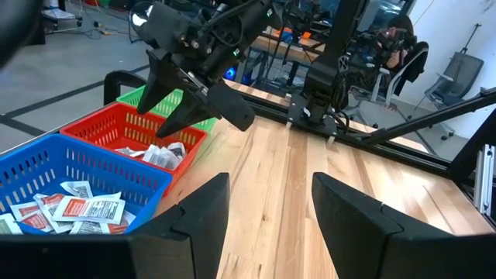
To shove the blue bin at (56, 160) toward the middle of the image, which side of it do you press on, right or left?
left
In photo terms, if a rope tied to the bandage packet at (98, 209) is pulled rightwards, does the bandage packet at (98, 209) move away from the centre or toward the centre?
toward the centre
